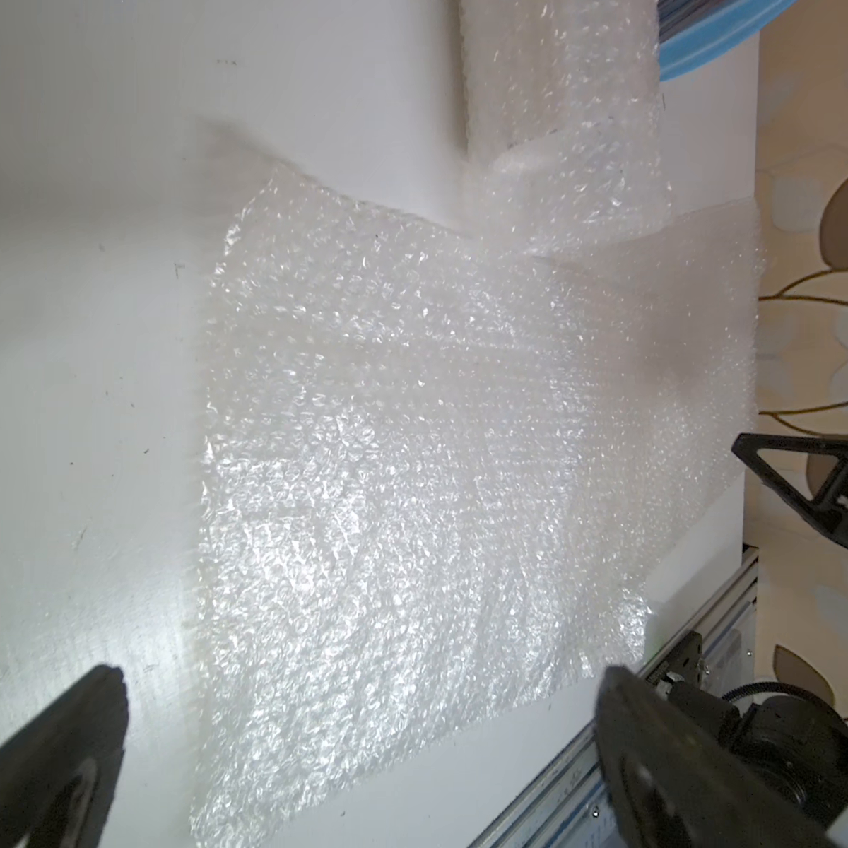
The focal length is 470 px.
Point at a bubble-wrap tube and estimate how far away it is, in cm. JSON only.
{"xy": [568, 186], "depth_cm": 26.7}
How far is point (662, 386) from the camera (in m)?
0.447
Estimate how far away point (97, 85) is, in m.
0.176
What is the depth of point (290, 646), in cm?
24.2
